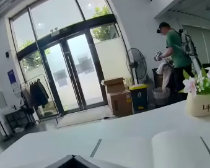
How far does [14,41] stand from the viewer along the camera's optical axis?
2464mm

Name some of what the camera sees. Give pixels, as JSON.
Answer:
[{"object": "notebook", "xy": [182, 157]}, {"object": "pot", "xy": [203, 98]}]

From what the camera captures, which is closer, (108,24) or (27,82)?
(27,82)

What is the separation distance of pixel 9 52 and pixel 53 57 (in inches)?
64.33

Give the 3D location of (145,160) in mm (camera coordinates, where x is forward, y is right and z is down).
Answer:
(173, 106, 164)

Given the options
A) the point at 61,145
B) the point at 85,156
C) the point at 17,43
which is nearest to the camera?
the point at 85,156

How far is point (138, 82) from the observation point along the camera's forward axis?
266.2 centimetres

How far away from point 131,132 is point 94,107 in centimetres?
282.6

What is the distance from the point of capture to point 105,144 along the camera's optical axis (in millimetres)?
253

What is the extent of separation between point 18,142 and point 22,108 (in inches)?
115.84

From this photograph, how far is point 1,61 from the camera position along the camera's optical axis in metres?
2.148

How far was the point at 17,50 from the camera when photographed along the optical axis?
2.504 metres

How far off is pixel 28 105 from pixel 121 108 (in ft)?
8.691

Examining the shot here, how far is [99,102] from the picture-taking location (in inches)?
120.59

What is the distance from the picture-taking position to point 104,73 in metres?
3.028

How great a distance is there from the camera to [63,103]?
2.893 metres

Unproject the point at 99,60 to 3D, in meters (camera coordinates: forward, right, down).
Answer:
(2.991, -0.155, -0.723)

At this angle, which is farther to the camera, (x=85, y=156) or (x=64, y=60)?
(x=64, y=60)
